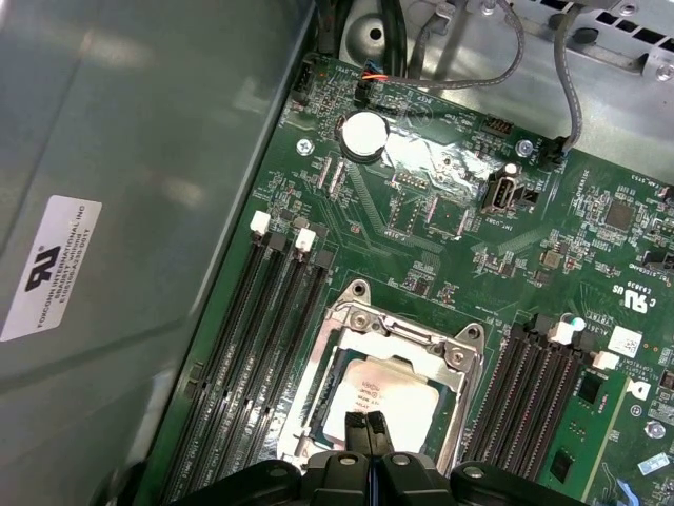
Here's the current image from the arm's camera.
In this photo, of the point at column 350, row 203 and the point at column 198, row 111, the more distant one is the point at column 350, row 203.
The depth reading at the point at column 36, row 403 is ninety-six millimetres.
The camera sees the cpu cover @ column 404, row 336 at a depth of one hundred eighty-five millimetres.
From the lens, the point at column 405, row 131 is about one hundred ninety-one millimetres away.
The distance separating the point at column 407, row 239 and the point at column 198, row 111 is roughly one hundred six millimetres.
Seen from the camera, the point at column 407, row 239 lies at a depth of one hundred ninety millimetres.
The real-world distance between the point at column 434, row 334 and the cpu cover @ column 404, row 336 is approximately thirteen millimetres.
